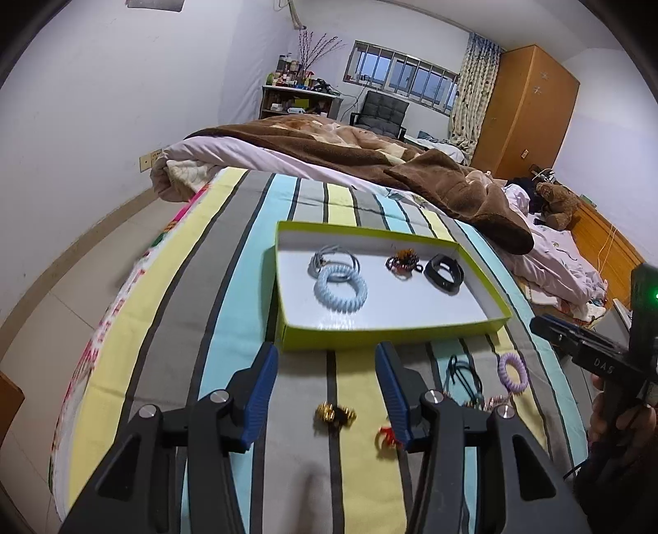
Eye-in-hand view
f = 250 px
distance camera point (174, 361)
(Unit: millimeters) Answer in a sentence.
From where the picture was taken, point (174, 361) is about 163 mm away.
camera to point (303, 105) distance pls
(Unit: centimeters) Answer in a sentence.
The range from the camera to point (303, 105) is 210.9 cm.
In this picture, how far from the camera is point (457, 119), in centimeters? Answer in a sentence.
Point (457, 119) has a depth from the camera of 192.2 cm.
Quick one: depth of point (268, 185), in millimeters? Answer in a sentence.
Measured from the camera, point (268, 185) is 410 mm away.
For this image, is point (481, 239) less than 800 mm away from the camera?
Yes.
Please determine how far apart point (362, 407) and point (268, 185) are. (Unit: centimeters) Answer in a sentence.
The vector from point (362, 407) to point (268, 185) has a length of 37.5 cm.
